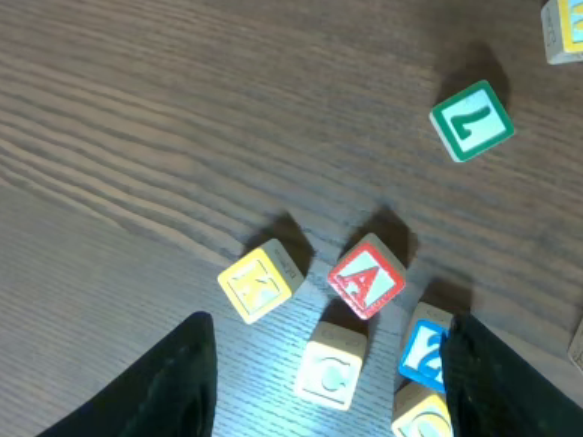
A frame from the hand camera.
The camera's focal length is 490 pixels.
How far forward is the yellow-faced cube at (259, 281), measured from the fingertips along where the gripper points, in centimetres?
about 12.8 cm

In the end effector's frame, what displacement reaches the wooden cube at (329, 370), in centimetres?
0.3 cm right; 12.6 cm down; 10.5 cm forward

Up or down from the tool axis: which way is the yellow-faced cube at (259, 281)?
down

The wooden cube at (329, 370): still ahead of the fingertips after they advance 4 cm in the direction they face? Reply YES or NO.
YES

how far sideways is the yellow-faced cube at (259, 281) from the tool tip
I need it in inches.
1.3 in left

